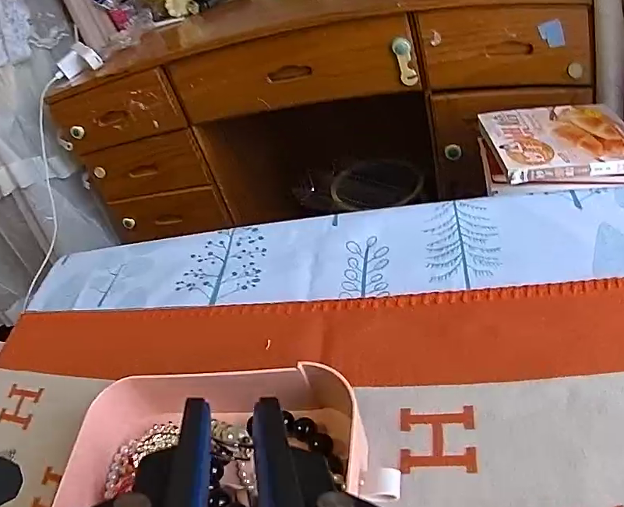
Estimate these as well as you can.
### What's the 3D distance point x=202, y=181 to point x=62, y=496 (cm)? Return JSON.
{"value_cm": 91.5}

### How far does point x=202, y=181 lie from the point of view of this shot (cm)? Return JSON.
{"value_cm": 108.4}

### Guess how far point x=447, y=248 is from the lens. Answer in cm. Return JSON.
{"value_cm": 37.8}

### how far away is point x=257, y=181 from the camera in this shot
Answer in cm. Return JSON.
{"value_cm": 123.1}

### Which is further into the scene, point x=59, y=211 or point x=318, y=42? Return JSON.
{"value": "point x=59, y=211"}

